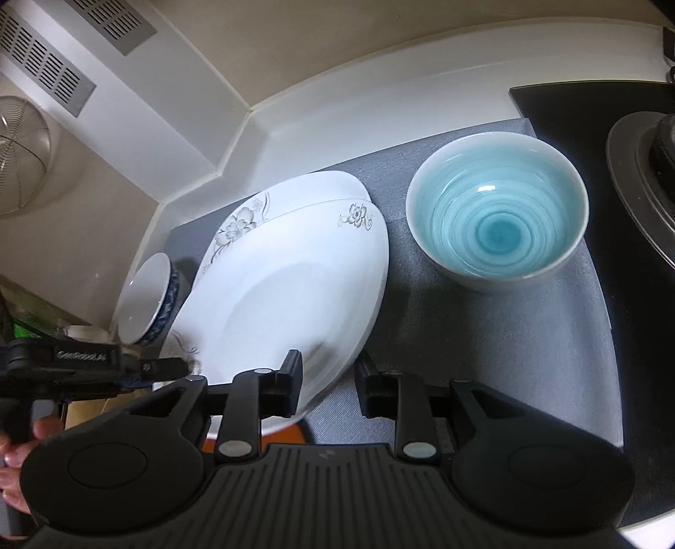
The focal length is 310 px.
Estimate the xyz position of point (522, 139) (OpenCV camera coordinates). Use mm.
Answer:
(137, -102, 179)

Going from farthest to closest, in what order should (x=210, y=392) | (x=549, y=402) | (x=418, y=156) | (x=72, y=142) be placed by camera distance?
(x=72, y=142) → (x=418, y=156) → (x=549, y=402) → (x=210, y=392)

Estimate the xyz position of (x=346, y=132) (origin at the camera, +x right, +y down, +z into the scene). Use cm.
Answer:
(2.2, -19.1, 37.2)

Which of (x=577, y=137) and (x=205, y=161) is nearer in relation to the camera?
(x=577, y=137)

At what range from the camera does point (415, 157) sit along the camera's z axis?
0.925 ft

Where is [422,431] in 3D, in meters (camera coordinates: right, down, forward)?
(0.021, 0.034, 0.065)

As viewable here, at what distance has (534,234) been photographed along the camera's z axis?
19.2cm

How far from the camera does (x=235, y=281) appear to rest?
9.81 inches

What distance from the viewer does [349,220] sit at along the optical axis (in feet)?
0.712

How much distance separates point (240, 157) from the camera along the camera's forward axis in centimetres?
42.0

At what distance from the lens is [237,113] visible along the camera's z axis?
42.6cm

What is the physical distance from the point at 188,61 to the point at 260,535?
1.638 ft

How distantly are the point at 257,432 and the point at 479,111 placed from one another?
1.157 feet

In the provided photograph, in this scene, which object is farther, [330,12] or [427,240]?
[330,12]

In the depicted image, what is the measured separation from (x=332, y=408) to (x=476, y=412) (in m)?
0.164

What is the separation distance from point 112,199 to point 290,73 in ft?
1.052

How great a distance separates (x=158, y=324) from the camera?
29.8cm

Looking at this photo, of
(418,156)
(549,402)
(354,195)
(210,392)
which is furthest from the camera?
(418,156)

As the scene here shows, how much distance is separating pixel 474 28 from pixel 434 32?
0.054 meters

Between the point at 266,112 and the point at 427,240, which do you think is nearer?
the point at 427,240

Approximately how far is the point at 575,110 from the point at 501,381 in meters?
0.279

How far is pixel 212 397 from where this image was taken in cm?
8.6

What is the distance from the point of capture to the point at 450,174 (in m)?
0.215
